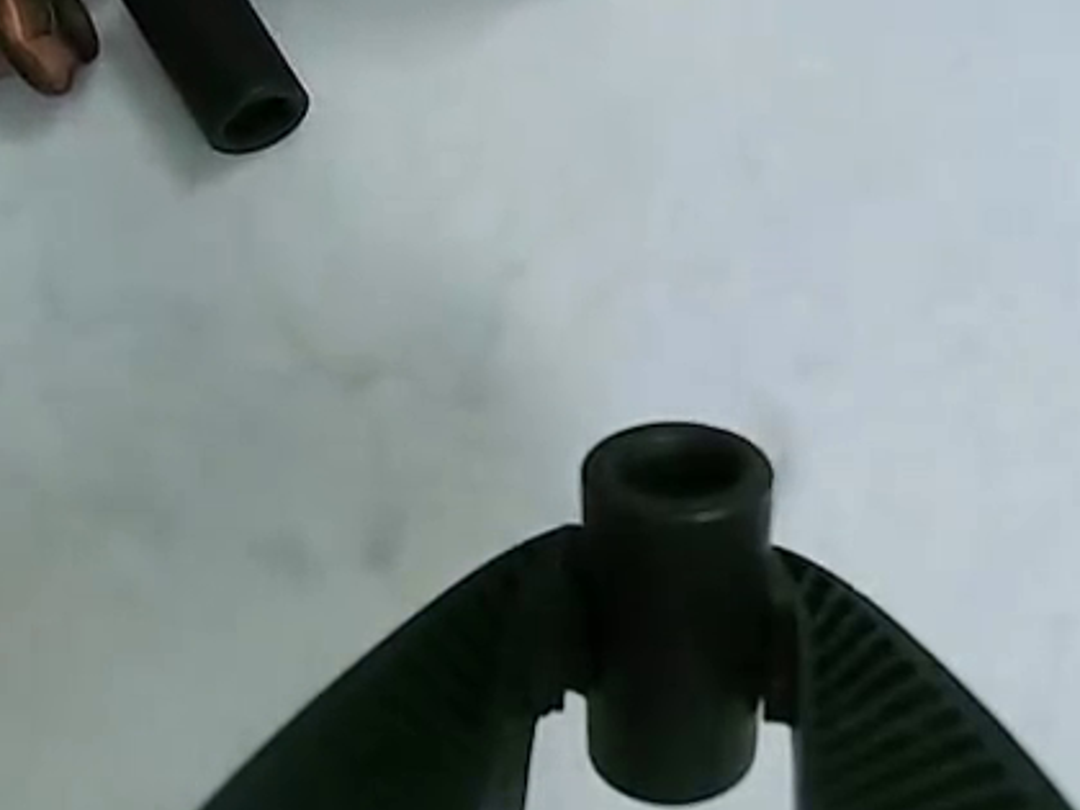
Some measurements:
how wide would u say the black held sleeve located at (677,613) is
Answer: 0.021 meters
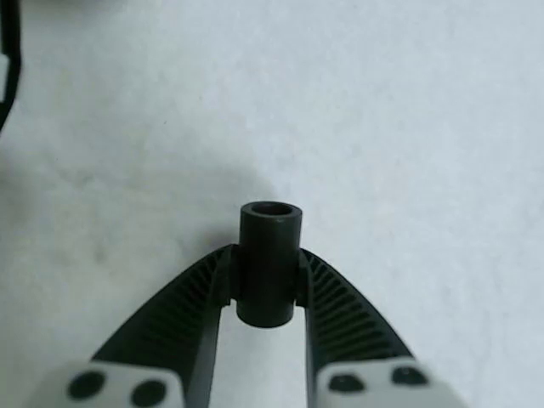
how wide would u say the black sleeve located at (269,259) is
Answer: 0.019 meters
